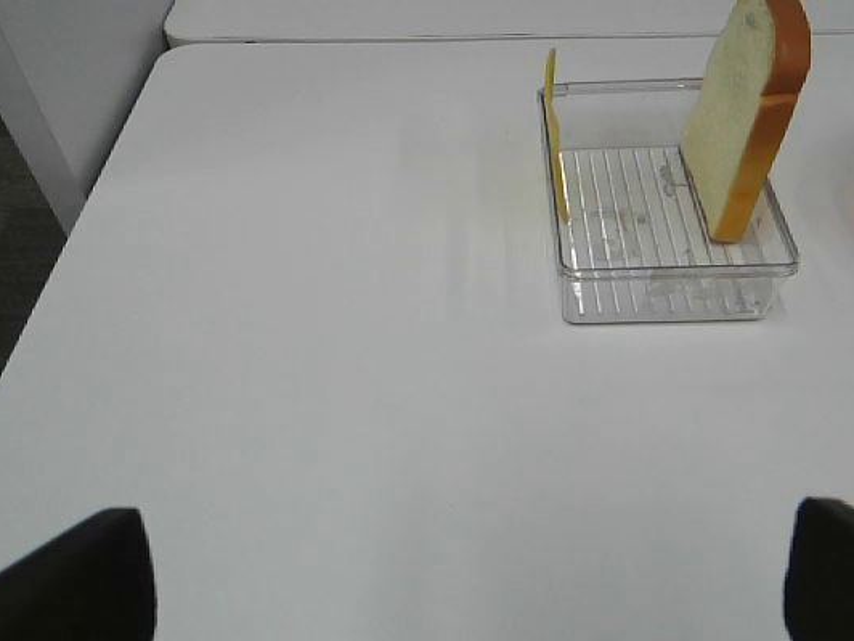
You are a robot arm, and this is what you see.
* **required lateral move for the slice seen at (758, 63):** Right
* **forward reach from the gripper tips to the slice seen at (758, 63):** 15 in
